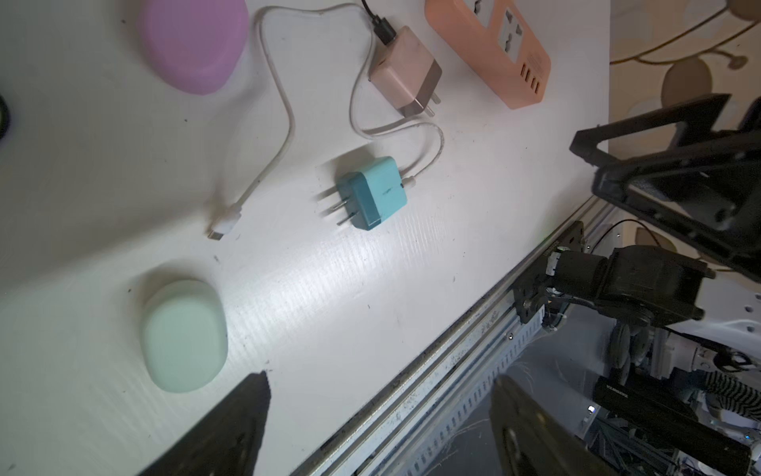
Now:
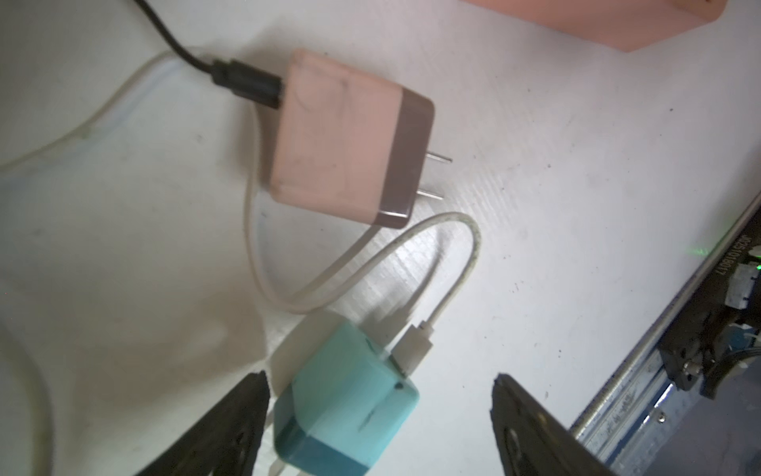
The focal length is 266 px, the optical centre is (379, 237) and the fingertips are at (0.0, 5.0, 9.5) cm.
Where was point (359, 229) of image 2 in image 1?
[395, 117]
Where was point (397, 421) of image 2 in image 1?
[398, 204]
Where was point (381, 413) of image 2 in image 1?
[392, 193]
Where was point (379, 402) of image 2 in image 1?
[393, 187]
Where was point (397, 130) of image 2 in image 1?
[429, 72]
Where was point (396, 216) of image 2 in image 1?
[420, 105]
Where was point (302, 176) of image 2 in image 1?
[396, 68]
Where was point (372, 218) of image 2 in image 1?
[412, 100]
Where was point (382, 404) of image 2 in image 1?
[394, 189]
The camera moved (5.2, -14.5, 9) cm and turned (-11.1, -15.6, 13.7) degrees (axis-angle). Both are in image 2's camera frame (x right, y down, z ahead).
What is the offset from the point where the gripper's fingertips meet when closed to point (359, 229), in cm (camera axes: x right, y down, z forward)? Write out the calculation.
In image 1: (395, 117)
Lens distortion: small, but non-square pixels can throw off triangulation
Estimated depth ≈ 11.0 cm
Right of the camera = (x − centre x) × depth / focal length = (359 − 379) × 11.0 / 266 = -0.8 cm
Down from the camera = (y − centre y) × depth / focal length = (229 − 237) × 11.0 / 266 = -0.3 cm
Offset = (right, down, depth) − fingertips = (-0.8, -0.3, 11.0) − (0.0, 5.0, 9.5) = (-0.8, -5.3, 1.5) cm
Would closing now pinch that exact spot? no
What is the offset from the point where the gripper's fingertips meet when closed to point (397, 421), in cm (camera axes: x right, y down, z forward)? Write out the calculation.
In image 1: (398, 204)
Lens distortion: small
Corrected for the turn = (398, 204) rotated by (11.1, 15.6, -13.7) degrees = (460, 133)
Disparity in y = 133 − 421 = -288 px
Pixels from centre = 133 − 237 = -104 px
Depth = (focal length × move down − pixels from centre × move ahead) / disparity = (266 × (-14.5) − (-104) × 9) / (-288) = (-3857 − (-936)) / (-288) = -2921 / (-288) = 10.1 cm
Right of the camera ≈ 0.7 cm
Down from the camera ≈ 6.5 cm
Offset = (right, down, depth) − fingertips = (0.7, 6.5, 10.1) − (0.0, 5.0, 9.5) = (0.7, 1.5, 0.6) cm
Would closing now pinch that exact spot? maybe
